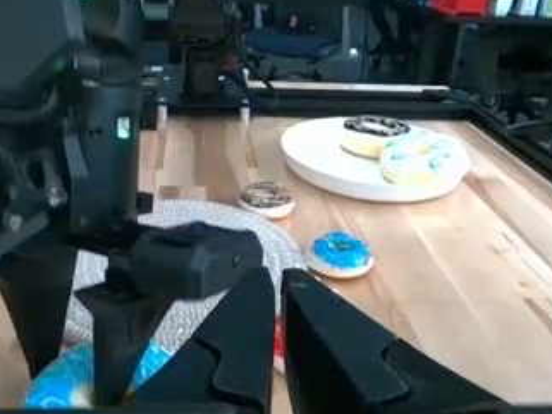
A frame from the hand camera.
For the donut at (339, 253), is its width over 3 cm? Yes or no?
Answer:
Yes.
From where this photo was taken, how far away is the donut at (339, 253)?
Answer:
Approximately 41.1 cm.
